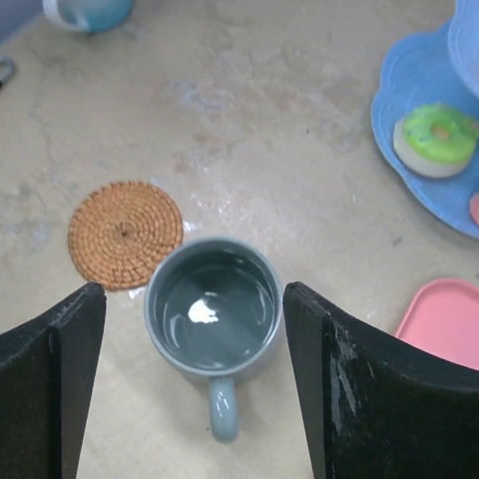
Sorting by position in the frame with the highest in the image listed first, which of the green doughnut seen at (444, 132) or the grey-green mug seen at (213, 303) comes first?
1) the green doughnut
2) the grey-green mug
1
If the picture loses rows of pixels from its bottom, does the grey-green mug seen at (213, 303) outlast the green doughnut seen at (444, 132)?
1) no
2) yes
1
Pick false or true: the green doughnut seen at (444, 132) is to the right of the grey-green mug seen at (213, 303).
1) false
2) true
2
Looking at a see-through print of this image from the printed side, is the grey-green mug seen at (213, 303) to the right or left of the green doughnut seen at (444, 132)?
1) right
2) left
2
